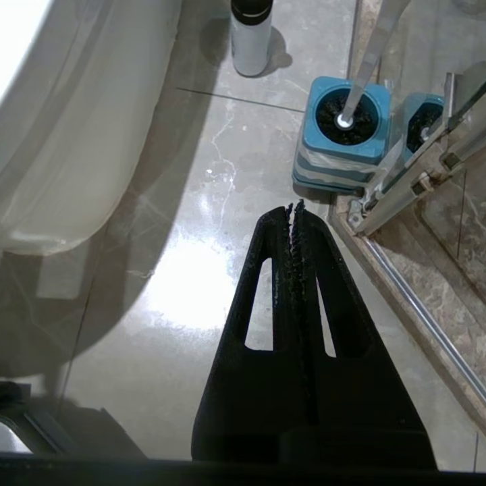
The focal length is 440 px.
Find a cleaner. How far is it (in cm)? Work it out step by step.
Location: (248, 56)
Opposite edges: (230, 37), (269, 38)
Size in pixels = sqrt((269 - 230)**2 + (38 - 37)**2) = 39 px
Physical size ~ 5.7 cm
Distance from the camera = focal length * physical size / size in pixels = 440 * 5.7 / 39 = 64.3 cm
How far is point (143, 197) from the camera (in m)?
0.683
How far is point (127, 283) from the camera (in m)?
0.652
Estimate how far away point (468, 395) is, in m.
0.592
